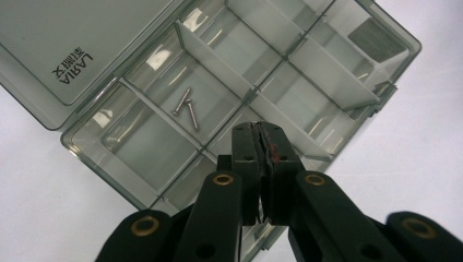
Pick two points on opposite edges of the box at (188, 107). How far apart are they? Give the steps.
Real size ≈ 23.1 cm
Endpoints: (25, 107), (381, 107)
Apparent size = 381 − 25 = 356 px
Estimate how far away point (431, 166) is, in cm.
19.4
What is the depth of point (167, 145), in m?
0.177
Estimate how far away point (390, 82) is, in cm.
15.6
